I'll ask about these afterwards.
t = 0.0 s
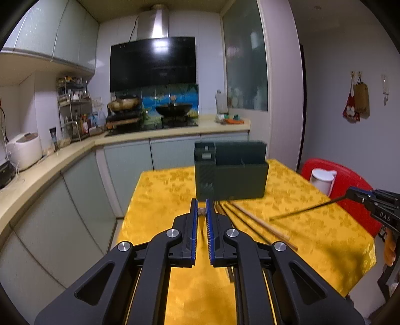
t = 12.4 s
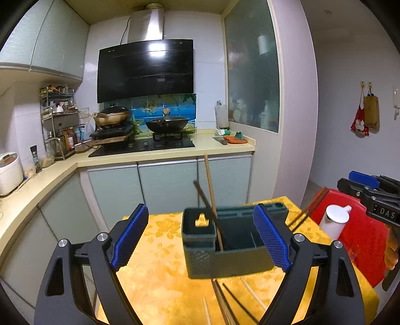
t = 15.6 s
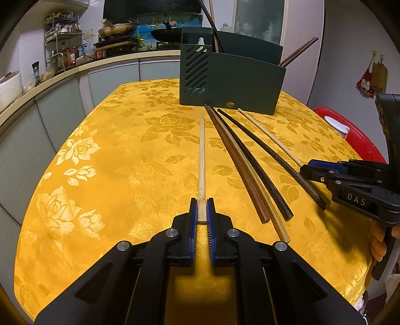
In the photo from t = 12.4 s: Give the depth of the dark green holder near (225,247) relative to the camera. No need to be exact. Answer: 28 cm.
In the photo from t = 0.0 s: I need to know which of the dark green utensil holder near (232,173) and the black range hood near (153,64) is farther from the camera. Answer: The black range hood.
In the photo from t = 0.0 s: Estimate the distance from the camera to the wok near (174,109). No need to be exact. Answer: 112 cm.
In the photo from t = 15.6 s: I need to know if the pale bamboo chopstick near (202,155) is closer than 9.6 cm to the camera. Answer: No.
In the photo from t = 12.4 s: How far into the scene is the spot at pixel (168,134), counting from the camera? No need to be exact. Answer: 110 cm.
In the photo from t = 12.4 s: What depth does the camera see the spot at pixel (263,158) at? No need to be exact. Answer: 90 cm.
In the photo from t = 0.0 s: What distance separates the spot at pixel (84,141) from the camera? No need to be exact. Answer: 93 cm.
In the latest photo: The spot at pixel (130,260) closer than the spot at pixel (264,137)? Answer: Yes.
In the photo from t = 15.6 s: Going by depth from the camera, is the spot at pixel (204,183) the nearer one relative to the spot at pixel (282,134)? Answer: Yes.
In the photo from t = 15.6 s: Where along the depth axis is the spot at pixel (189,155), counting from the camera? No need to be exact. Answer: 18 cm.
